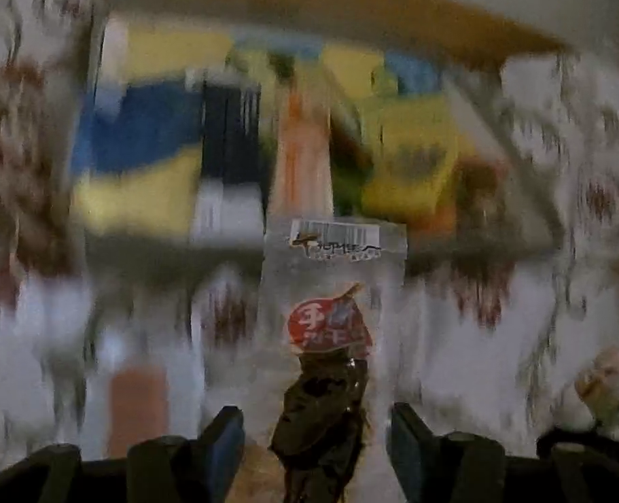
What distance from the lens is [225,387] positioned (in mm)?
260

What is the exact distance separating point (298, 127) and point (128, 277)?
14.9 cm

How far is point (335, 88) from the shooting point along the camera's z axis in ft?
1.443

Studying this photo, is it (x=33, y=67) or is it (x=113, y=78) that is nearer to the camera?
(x=33, y=67)

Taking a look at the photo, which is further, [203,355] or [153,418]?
[203,355]

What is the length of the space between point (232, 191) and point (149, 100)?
110 mm

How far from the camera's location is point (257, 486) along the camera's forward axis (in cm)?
14.2

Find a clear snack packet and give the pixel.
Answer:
(329, 369)

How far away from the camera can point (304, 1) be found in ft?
1.532

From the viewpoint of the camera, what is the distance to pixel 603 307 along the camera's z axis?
391mm

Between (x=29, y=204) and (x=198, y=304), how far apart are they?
12.2cm

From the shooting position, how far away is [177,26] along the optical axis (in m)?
0.400

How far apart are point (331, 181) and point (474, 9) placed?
1.120 feet

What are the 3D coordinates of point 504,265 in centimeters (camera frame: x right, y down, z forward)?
(15.0, 0.9, 36.9)

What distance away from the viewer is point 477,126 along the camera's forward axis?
0.468 m

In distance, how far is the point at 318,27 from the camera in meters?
0.466

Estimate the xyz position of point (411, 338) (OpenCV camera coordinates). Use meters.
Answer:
(0.067, 0.057, 0.324)

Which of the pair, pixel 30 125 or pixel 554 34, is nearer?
pixel 30 125
